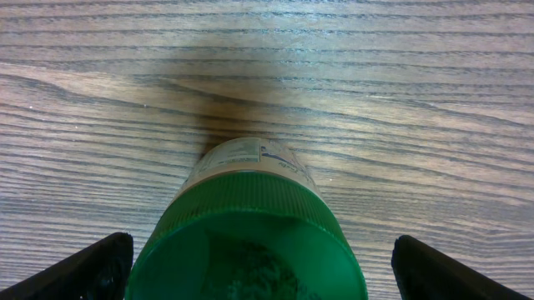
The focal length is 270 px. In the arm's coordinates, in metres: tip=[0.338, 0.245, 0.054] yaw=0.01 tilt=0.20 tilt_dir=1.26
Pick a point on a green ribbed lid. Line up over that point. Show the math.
Green ribbed lid: at (247, 242)
Spot straight below the gripper: (258, 186)
Gap right in the image ≈ -0.006 m
Gap up in the image ≈ 0.016 m (as if seen from straight overhead; perspective puts the point's pixel below the landing spot)
Image right, in the arm's axes = (cos(yaw), sin(yaw)) = (cos(0.01), sin(0.01)) = (1.000, 0.010)
Image up, in the arm's axes = (-sin(yaw), cos(yaw)) = (-0.010, 1.000)
Move = gap right · image right + gap up · image up = -0.006 · (1.000, 0.010) + 0.016 · (-0.010, 1.000) = (-0.006, 0.016) m
Goal = tip + move = (0.338, 0.245) + (-0.006, 0.016) = (0.332, 0.261) m
Length of the move = √((-0.006)² + 0.016²) = 0.017 m
Lined up to begin with (within 0.02 m)? 0.017 < 0.02, so yes
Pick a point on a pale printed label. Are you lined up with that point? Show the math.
Pale printed label: at (245, 154)
Spot straight below the gripper: (258, 186)
Gap right in the image ≈ -0.007 m
Gap up in the image ≈ 0.027 m
Image right, in the arm's axes = (cos(yaw), sin(yaw)) = (cos(0.01), sin(0.01)) = (1.000, 0.010)
Image up, in the arm's axes = (-sin(yaw), cos(yaw)) = (-0.010, 1.000)
Move = gap right · image right + gap up · image up = -0.007 · (1.000, 0.010) + 0.027 · (-0.010, 1.000) = (-0.007, 0.027) m
Goal = tip + move = (0.338, 0.245) + (-0.007, 0.027) = (0.331, 0.272) m
Length of the move = √((-0.007)² + 0.027²) = 0.028 m
Lined up (within 0.02 m)? 0.028 ≥ 0.02, so no
